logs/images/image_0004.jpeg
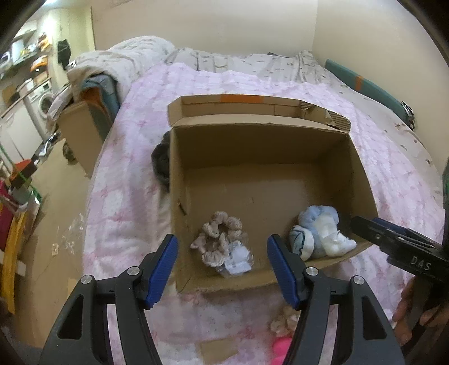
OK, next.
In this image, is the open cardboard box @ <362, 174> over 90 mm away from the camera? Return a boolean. True
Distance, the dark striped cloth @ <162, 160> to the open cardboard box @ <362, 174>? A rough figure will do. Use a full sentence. The distance of the dark striped cloth @ <162, 160> from the open cardboard box @ <362, 174> is about 343 mm.
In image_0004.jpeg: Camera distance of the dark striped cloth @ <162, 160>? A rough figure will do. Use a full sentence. The image puts the dark striped cloth @ <162, 160> at a depth of 296 mm.
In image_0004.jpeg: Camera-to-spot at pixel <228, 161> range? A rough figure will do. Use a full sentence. Relative to the camera, the spot at pixel <228, 161> sits at a depth of 280 mm.
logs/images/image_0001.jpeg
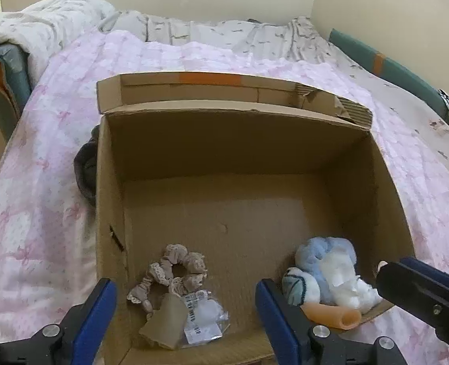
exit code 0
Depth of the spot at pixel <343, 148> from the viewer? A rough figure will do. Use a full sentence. From the lens, the spot at pixel <343, 148> is about 276 mm away.
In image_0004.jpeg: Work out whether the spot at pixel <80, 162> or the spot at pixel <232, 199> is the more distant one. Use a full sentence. From the camera's viewpoint, the farther of the spot at pixel <80, 162> and the spot at pixel <232, 199> is the spot at pixel <80, 162>.
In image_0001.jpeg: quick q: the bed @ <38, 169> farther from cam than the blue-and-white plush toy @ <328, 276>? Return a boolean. True
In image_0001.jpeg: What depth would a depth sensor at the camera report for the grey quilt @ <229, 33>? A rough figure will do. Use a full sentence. Looking through the camera, the grey quilt @ <229, 33> is about 1016 mm away.
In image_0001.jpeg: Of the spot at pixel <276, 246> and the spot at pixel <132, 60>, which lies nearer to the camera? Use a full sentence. Of the spot at pixel <276, 246> and the spot at pixel <132, 60>, the camera is closer to the spot at pixel <276, 246>.
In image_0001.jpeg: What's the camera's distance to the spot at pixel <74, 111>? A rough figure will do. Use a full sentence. From the lens, the spot at pixel <74, 111> is about 362 mm away.
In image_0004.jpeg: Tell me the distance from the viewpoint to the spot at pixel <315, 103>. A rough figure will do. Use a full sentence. The camera is separated from the spot at pixel <315, 103> by 589 mm.
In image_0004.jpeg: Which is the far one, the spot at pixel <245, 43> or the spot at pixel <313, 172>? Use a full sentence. Between the spot at pixel <245, 43> and the spot at pixel <313, 172>, the one lying at greater depth is the spot at pixel <245, 43>.
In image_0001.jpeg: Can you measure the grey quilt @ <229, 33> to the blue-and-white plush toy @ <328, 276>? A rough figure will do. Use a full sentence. The distance separating the grey quilt @ <229, 33> and the blue-and-white plush toy @ <328, 276> is roughly 1142 mm.
